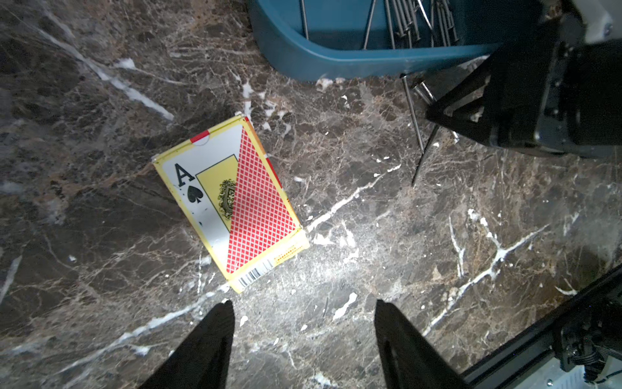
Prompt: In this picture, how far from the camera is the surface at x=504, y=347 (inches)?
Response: ~11.3in

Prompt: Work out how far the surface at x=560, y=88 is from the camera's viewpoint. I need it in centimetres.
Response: ~13.1cm

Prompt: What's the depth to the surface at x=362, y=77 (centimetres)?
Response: ~19.7cm

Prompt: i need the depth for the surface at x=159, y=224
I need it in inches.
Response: ~6.2in

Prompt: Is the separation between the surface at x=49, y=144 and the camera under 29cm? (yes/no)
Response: yes

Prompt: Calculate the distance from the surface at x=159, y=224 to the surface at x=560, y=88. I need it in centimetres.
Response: ~27.2cm

